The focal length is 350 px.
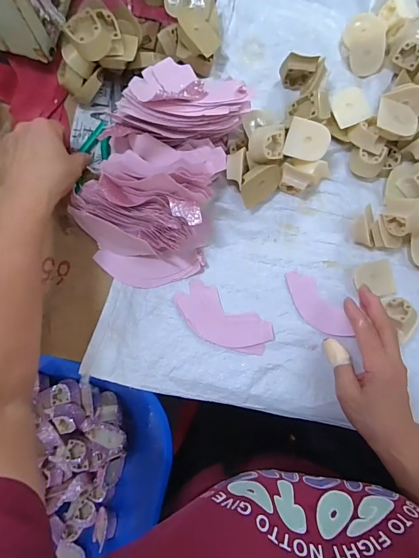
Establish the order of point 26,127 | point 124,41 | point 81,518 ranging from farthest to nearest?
point 81,518 > point 124,41 > point 26,127

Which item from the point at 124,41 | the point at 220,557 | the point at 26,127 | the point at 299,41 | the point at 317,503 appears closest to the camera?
the point at 220,557

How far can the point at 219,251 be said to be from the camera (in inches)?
17.74

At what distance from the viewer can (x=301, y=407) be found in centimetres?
41.9

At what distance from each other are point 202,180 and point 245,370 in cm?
22.8

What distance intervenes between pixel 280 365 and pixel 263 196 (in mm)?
210

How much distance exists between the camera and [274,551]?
0.761ft

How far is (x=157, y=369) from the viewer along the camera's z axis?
41.9 cm

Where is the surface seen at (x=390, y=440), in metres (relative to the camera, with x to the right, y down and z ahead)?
(0.175, 0.157, 0.340)

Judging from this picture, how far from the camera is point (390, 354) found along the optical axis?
1.168ft

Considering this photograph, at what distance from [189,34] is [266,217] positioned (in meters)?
0.24

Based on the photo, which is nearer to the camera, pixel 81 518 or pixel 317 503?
pixel 317 503

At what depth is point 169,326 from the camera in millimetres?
431

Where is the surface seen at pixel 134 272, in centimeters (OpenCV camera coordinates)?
(-9.4, -0.8, 43.8)

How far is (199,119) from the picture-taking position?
0.38 m

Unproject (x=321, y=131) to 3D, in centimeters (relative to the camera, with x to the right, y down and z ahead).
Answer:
(12.8, -16.9, 40.4)

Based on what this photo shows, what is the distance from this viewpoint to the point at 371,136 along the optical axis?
1.390 ft

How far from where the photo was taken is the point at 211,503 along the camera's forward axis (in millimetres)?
256

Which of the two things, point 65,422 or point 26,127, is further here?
point 65,422

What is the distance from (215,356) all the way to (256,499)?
7.25 inches

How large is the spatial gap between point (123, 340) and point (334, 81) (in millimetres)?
433

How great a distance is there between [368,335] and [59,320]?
0.35 metres
